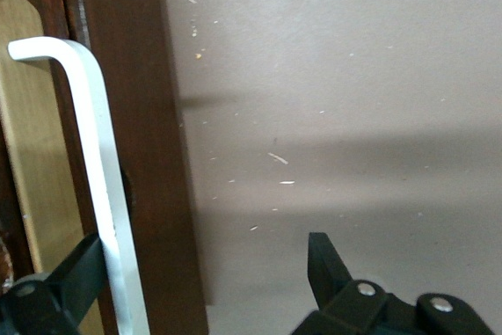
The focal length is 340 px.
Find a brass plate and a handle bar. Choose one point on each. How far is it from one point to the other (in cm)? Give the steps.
Brass plate: at (28, 151), depth: about 13.5 cm
Handle bar: at (102, 168), depth: about 12.7 cm
Offset in the image plane: about 3.3 cm
Depth offset = 13.5 - 12.7 = 0.8 cm
Straight-line distance = sqrt(offset in the image plane^2 + depth offset^2) = sqrt(3.3^2 + 0.8^2) = 3.4 cm
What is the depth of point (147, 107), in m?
0.223
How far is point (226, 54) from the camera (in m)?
0.262
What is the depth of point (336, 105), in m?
0.248
